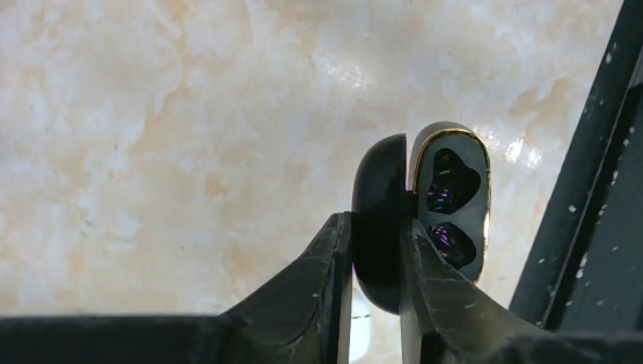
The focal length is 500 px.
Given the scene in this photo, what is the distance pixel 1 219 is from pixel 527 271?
1.074 feet

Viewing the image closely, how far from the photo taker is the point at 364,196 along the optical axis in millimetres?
138

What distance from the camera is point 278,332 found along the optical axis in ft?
0.238

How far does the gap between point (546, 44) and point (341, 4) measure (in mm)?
148

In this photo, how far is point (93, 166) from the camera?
1.009 feet

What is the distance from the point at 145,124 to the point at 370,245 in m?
0.216

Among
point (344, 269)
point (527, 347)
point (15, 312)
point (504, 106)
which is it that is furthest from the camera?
point (504, 106)

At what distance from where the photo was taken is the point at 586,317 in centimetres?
33.3

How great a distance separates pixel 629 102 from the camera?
0.345 m

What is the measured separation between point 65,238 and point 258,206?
111 millimetres

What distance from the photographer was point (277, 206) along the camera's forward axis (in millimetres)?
317

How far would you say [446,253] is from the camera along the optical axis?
14.5 cm

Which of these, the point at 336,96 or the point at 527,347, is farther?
the point at 336,96

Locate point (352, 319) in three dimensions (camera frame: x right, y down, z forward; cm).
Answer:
(1.9, 8.0, 29.6)

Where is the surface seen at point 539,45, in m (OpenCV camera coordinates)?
(0.154, -0.096, 0.336)

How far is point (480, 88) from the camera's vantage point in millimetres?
331

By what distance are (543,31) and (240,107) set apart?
0.711 feet

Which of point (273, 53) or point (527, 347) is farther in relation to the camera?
point (273, 53)

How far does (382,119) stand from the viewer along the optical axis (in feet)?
1.065

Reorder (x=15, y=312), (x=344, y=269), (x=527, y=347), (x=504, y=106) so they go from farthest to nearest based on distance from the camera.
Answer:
1. (x=504, y=106)
2. (x=15, y=312)
3. (x=344, y=269)
4. (x=527, y=347)

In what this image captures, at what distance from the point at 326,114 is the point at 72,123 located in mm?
149

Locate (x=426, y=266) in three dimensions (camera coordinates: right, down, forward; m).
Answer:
(0.022, 0.018, 0.105)

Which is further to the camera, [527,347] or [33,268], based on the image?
[33,268]
